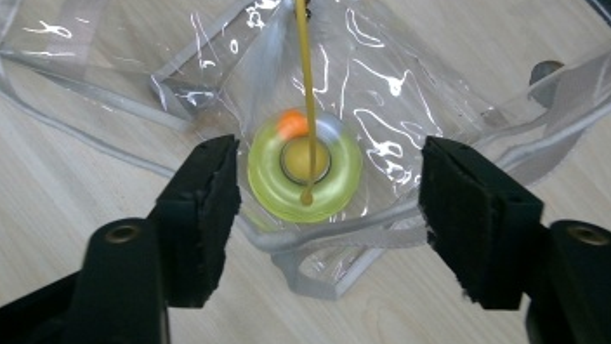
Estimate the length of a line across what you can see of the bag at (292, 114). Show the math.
Physical size ~ 27.7 cm
Opposite edges: (0, 92), (578, 137)
Size in pixels = sqrt((578 - 0)**2 + (137 - 92)**2) = 580 px
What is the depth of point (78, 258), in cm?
31.6
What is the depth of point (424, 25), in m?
0.353
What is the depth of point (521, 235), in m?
0.070
